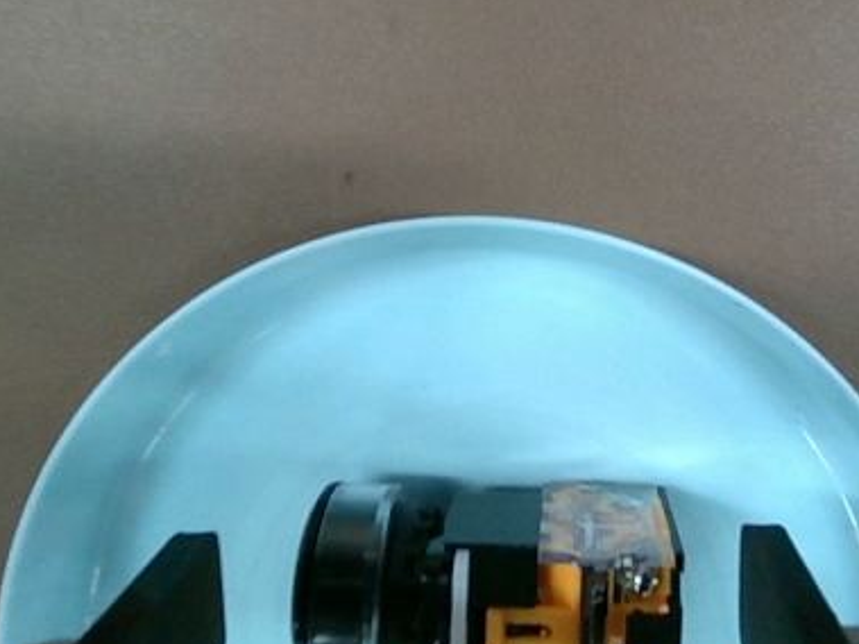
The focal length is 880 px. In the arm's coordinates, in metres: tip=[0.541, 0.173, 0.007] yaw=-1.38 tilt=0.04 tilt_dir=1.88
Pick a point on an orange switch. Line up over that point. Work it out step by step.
Orange switch: at (547, 599)
Going straight down, the gripper lands at: (486, 546)
Offset right in the picture ≈ 0.012 m
Offset up in the picture ≈ -0.002 m
Picture right, in the arm's axes = (cos(yaw), sin(yaw)) = (cos(-1.38), sin(-1.38)) = (0.190, -0.982)
Picture up, in the arm's axes = (-sin(yaw), cos(yaw)) = (0.982, 0.190)
Move = offset right * picture right + offset up * picture up = 0.012 * (0.190, -0.982) + (-0.002) * (0.982, 0.190) = (0.000, -0.012) m
New position = tip + move = (0.541, 0.173) + (0.000, -0.012) = (0.541, 0.161) m
Distance to move = sqrt(0.000^2 + (-0.012)^2) = 0.012 m
Lined up before moving (within 0.02 m)? 0.012 < 0.02, so yes
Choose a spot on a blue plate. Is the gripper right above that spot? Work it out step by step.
Blue plate: at (492, 343)
Going straight down, the gripper lands at: (486, 546)
Offset right in the picture ≈ 0.001 m
Offset up in the picture ≈ 0.035 m
Picture right, in the arm's axes = (cos(yaw), sin(yaw)) = (cos(-1.38), sin(-1.38)) = (0.190, -0.982)
Picture up, in the arm's axes = (-sin(yaw), cos(yaw)) = (0.982, 0.190)
Move = offset right * picture right + offset up * picture up = 0.001 * (0.190, -0.982) + 0.035 * (0.982, 0.190) = (0.035, 0.006) m
New position = tip + move = (0.541, 0.173) + (0.035, 0.006) = (0.576, 0.179) m
Distance to move = sqrt(0.035^2 + 0.006^2) = 0.036 m
Lined up (within 0.02 m)? 0.036 >= 0.02, so no
